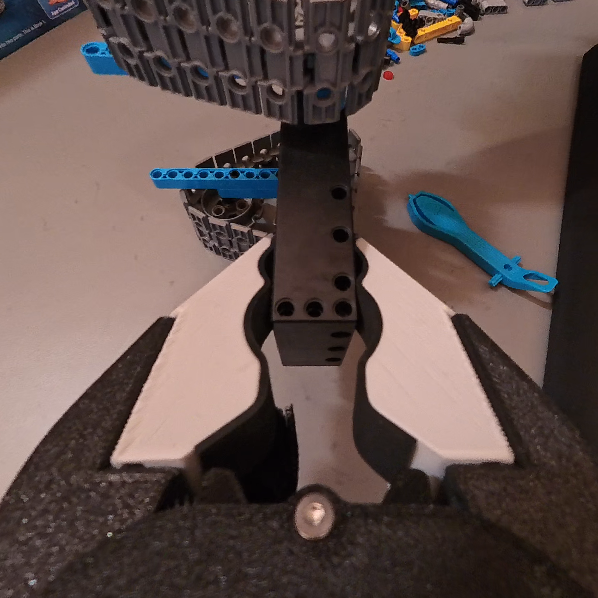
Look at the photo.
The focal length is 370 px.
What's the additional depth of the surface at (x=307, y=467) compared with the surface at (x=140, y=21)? Looks like 3.1 inches.
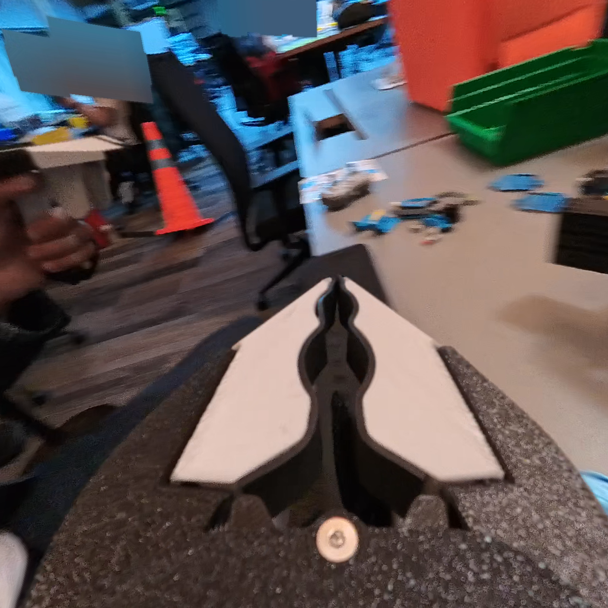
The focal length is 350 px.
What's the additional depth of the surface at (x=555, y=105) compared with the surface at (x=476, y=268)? Looks like 4.1 inches.
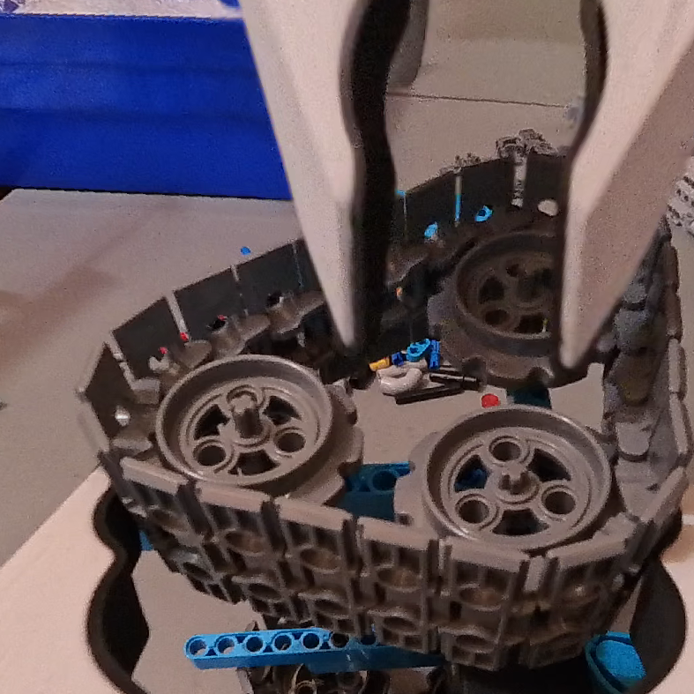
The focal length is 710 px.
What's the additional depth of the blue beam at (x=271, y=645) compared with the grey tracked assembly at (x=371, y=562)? Looks like 2.4 inches.
